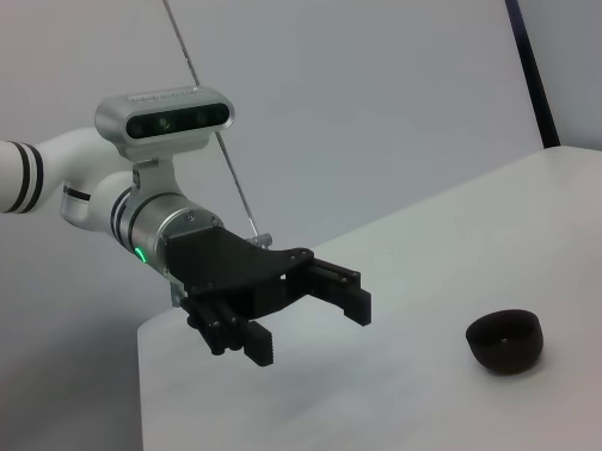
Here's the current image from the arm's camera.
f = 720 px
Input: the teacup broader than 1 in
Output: Yes
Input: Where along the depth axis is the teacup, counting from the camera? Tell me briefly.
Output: The z-distance from the camera to the teacup is 20 in.
